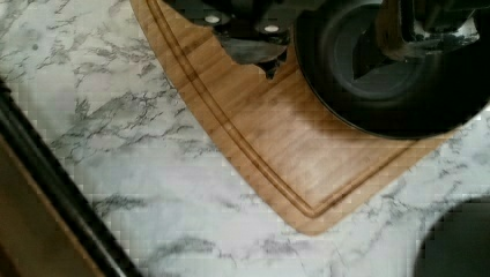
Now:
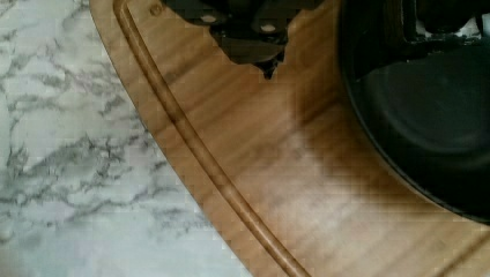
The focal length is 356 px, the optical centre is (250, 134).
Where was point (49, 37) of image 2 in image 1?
[99, 21]
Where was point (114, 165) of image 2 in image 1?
[150, 111]
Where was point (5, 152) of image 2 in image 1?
[73, 103]
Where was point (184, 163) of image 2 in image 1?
[198, 108]
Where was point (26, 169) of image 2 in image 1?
[88, 113]
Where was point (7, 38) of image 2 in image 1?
[69, 22]
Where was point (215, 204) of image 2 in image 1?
[219, 135]
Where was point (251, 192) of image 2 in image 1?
[243, 126]
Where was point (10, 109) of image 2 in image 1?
[75, 72]
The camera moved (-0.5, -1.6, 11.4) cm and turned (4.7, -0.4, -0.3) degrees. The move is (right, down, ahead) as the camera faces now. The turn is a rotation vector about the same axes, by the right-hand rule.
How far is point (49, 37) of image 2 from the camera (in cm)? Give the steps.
Same point in image 1: (99, 21)
Lens distortion: small
Corrected for the turn = (99, 21) rotated by (-4.7, 0.4, 0.3) degrees = (106, 52)
Disparity in x = 106 - 49 = 57 px
Pixels from centre = 106 - 250 = -144 px
Depth = (focal length * move right - pixels from centre * move ahead) / disparity = (356 * (-0.5) - (-144) * 11.4) / 57 = (-178 - (-1641.6)) / 57 = 1463.6 / 57 = 25.7 cm
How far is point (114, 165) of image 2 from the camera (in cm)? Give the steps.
Same point in image 1: (150, 111)
Lens distortion: small
Corrected for the turn = (150, 111) rotated by (-4.7, 0.4, 0.3) degrees = (153, 140)
Disparity in x = 153 - 114 = 39 px
Pixels from centre = 153 - 250 = -97 px
Depth = (focal length * move right - pixels from centre * move ahead) / disparity = (356 * (-0.5) - (-97) * 11.4) / 39 = (-178 - (-1105.8)) / 39 = 927.8 / 39 = 23.8 cm
